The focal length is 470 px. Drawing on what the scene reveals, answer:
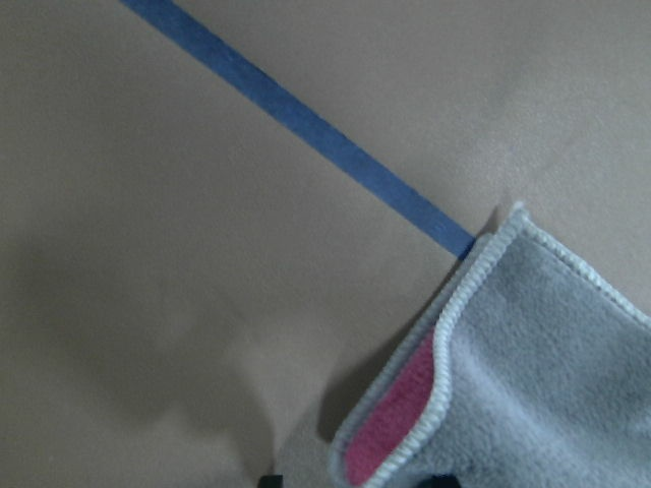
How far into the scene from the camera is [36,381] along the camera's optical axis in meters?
0.15

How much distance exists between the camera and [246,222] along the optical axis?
0.522 feet

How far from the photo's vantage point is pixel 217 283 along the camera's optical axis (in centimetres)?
15.8

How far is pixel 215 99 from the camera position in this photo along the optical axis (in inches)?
6.10

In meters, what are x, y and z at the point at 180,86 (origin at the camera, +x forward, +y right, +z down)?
(0.153, -0.047, -0.052)

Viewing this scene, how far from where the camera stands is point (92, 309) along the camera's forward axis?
15.2 centimetres

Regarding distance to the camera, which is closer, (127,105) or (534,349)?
(127,105)

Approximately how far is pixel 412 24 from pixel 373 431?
0.471 ft

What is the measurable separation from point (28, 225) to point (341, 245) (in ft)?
0.33

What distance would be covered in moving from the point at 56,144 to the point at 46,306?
5.1cm

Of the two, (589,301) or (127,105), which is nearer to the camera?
(127,105)

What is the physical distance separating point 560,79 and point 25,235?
19.4 cm

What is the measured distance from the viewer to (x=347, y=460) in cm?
16.7

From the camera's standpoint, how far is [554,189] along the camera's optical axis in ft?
0.59

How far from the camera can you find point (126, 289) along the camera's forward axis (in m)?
0.15

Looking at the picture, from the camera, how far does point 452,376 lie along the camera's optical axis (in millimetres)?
166

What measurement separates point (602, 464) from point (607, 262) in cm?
7.7

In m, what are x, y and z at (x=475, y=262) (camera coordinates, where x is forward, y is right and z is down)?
(0.173, 0.055, 0.006)

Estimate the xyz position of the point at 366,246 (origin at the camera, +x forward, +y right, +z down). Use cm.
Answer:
(16.7, 1.4, 0.0)

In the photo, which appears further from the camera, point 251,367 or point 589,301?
point 589,301

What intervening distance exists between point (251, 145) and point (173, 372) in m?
0.08
